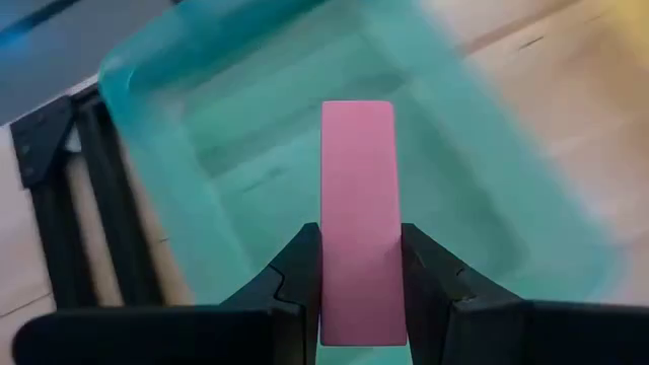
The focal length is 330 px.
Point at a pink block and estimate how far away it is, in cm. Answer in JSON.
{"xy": [363, 315], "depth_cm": 8.6}
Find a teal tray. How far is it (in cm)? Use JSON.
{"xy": [219, 80], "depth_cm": 26.6}
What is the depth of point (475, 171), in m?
0.218
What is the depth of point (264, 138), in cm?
25.3
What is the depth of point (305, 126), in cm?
24.7
